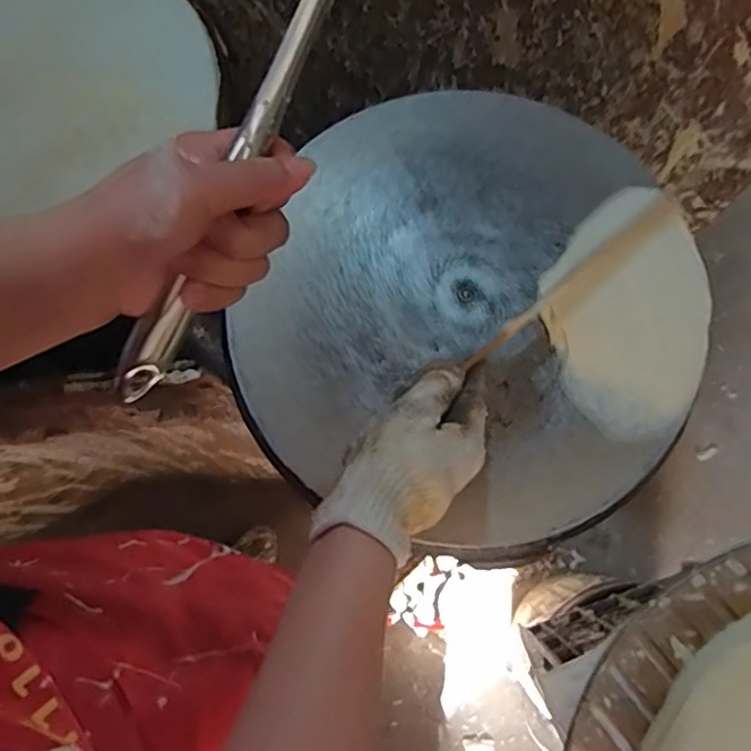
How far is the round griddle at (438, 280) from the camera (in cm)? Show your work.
Edges: (225, 356), (703, 359)
True size ≈ 38.8 cm
Size in the image = √((703 - 225)² + (359 - 356)²) = 478 px
Focal length ≈ 650 px
Depth = focal length × true size / size in the image = 650 × 38.8 / 478 = 52.8 cm
